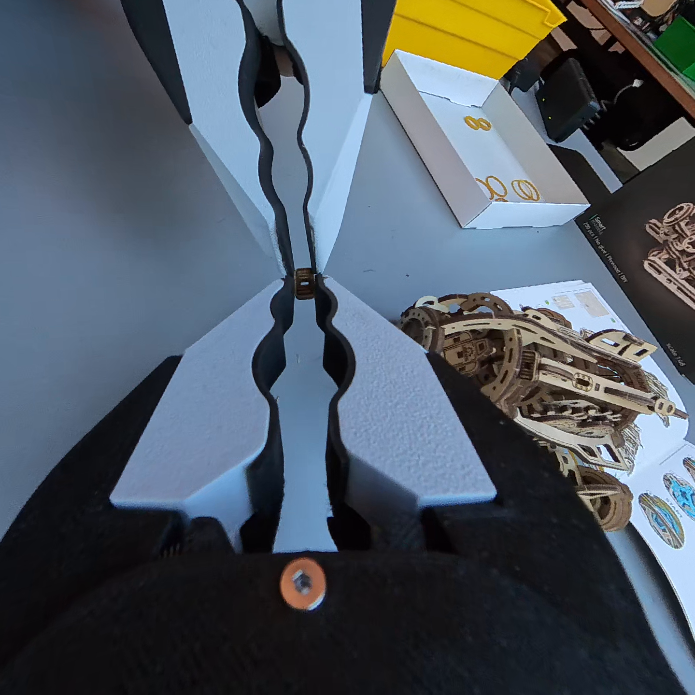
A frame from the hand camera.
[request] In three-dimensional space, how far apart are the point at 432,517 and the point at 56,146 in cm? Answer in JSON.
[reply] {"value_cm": 24.0}
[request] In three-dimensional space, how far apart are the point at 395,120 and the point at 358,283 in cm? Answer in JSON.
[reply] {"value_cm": 21.2}
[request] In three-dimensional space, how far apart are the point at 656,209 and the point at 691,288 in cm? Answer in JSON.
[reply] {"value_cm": 8.1}
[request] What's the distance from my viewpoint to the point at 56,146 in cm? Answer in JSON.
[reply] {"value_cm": 17.9}
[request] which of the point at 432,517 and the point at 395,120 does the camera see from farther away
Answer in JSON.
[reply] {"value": "point at 395,120"}
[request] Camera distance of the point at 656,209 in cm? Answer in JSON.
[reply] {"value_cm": 39.7}
